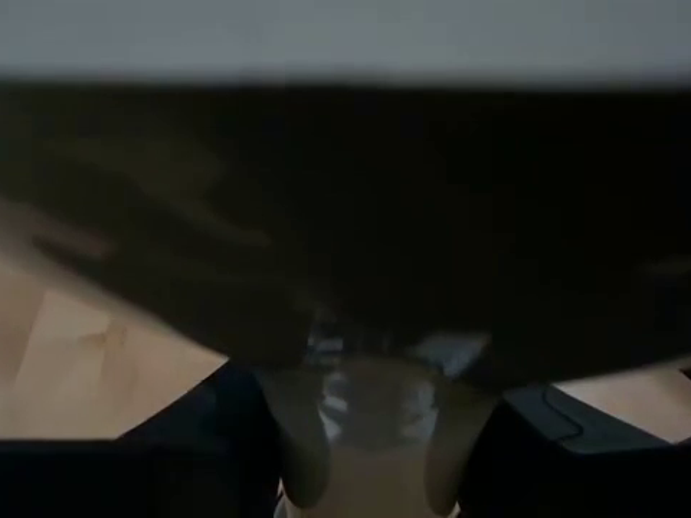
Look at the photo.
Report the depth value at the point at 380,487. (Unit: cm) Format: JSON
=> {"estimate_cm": 7.2}
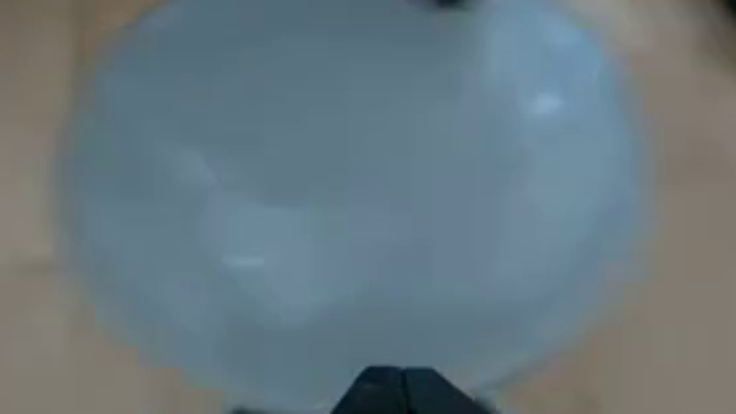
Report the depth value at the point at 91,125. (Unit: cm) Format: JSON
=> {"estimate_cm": 15.0}
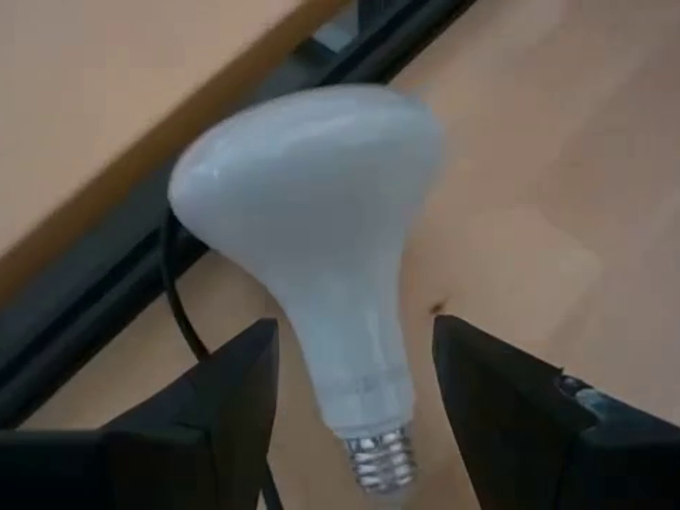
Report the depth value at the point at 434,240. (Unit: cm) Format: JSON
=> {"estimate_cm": 23.7}
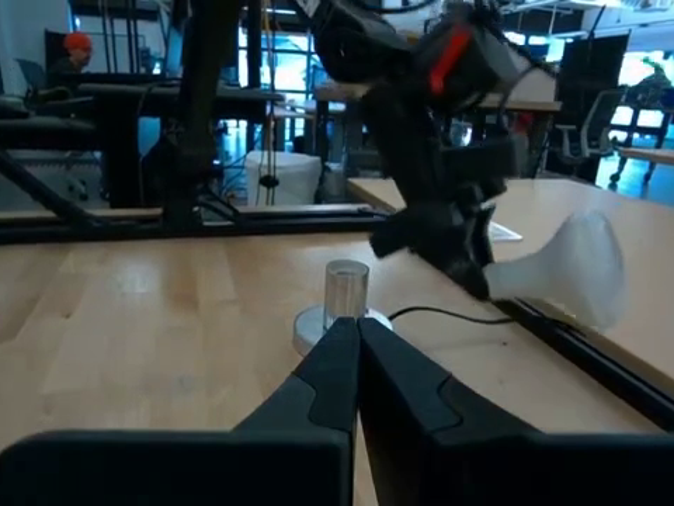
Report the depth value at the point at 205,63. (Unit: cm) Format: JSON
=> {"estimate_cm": 61.6}
